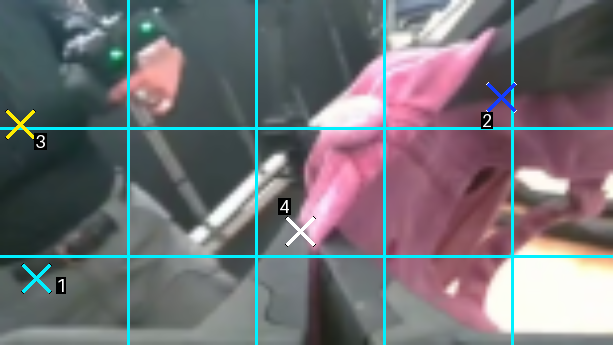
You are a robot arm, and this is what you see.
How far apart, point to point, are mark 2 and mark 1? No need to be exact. 80 cm.
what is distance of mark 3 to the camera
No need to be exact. 66 cm.
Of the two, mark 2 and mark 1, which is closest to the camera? Mark 2.
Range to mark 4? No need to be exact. 10 cm.
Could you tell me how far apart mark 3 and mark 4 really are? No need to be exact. 73 cm.
